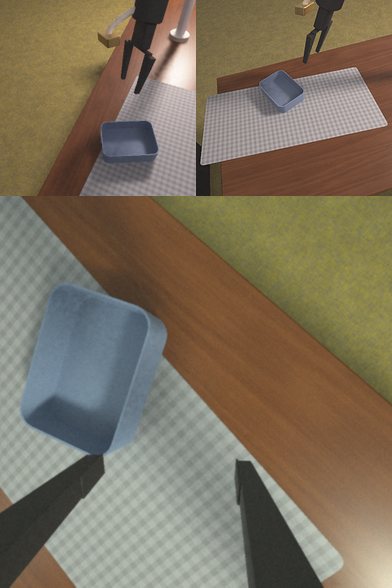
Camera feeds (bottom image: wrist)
The tray near (x=92, y=370) is on the left or the right of the end effector?

left

How far away along the pointing direction is the tray near (x=92, y=370) from the gripper fingertips? Give it in centimetres. Leave out the unit.

12.9

Per the end effector's camera, does it need to go up or down to point at the tray near (x=92, y=370)?

up

